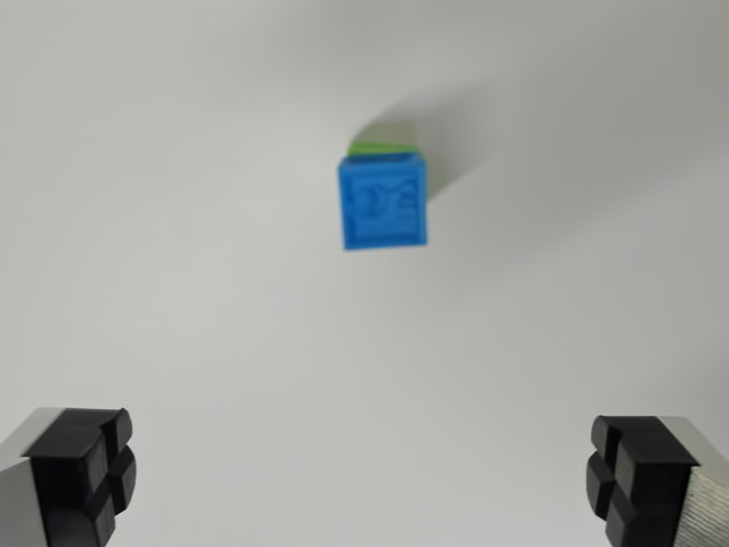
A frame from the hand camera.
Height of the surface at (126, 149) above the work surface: 0.0 centimetres
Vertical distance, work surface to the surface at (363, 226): 10.2 centimetres
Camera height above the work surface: 45.7 centimetres
